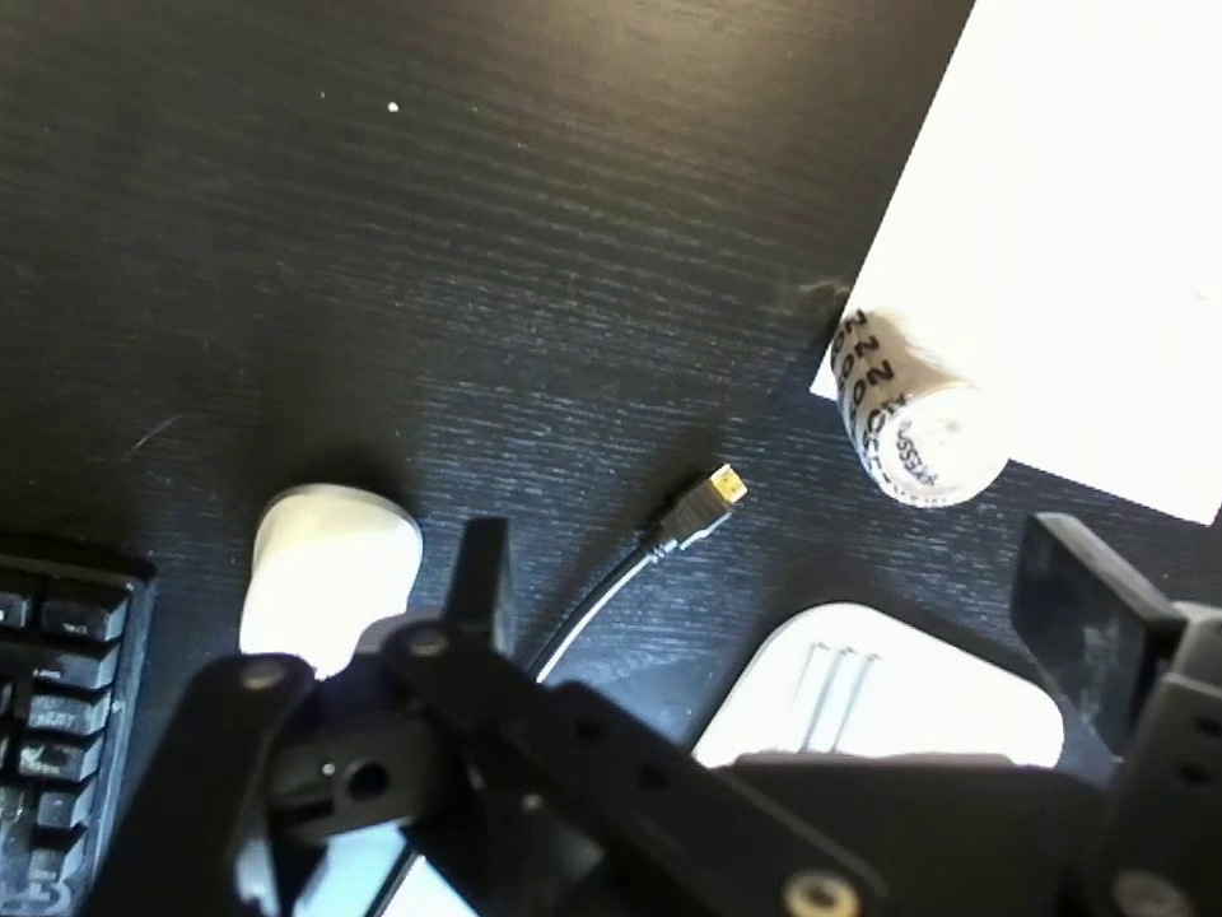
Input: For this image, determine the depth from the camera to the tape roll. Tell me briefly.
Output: The camera is 31.4 cm from the tape roll.
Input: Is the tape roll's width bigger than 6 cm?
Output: No
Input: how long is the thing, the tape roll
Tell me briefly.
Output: It's 7.3 cm long.
